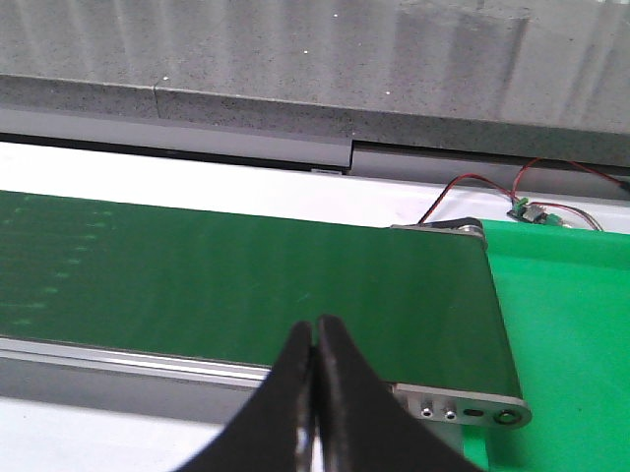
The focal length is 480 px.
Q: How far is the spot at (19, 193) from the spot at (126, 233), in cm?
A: 11.6 centimeters or so.
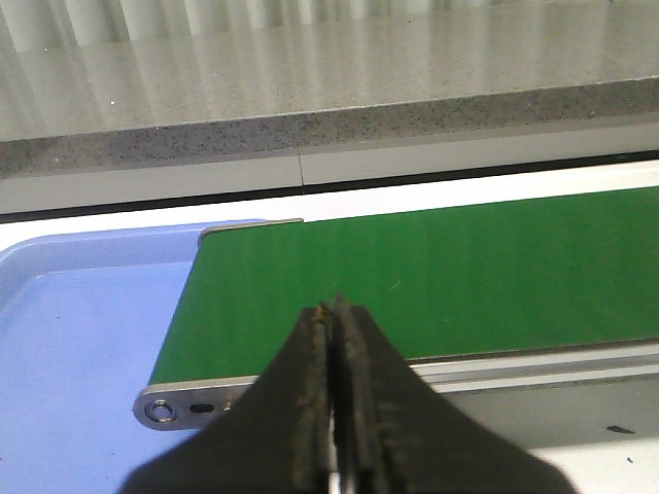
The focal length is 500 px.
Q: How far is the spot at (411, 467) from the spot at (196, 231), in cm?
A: 42.2 centimeters or so.
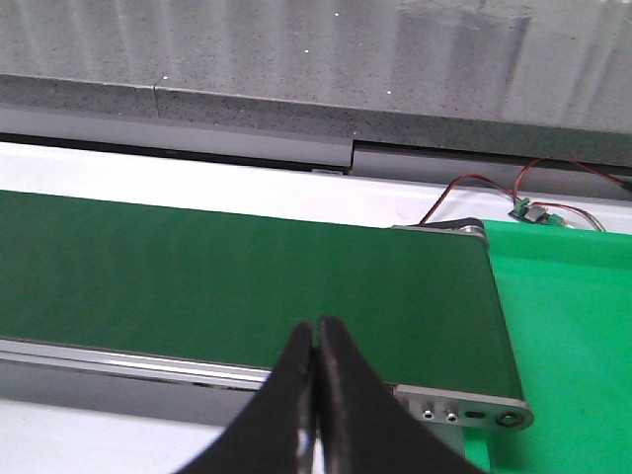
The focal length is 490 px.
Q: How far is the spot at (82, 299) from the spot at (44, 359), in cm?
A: 4.3 centimeters or so.
